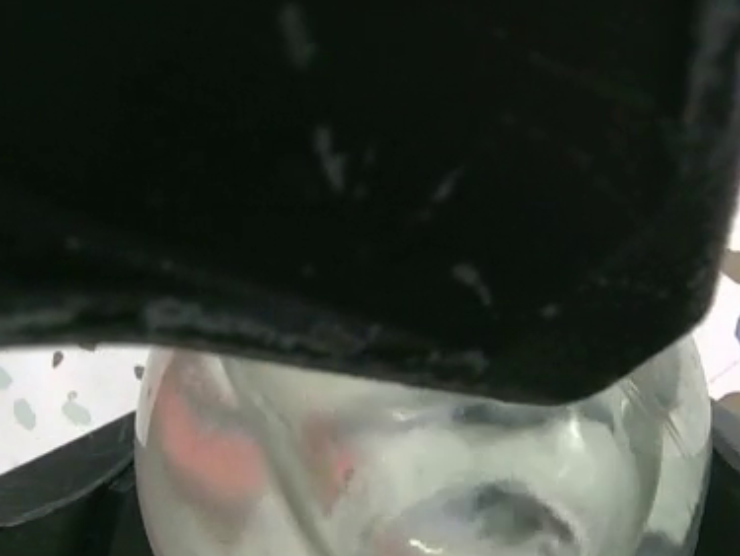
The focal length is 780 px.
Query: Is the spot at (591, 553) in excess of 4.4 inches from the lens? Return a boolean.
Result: False
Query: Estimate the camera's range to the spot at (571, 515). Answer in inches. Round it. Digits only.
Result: 3
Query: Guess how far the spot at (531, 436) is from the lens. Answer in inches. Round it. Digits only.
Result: 3
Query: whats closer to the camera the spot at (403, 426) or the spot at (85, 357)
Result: spot at (403, 426)
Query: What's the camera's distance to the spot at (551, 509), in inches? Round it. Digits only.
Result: 3
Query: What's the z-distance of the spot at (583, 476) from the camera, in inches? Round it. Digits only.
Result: 3
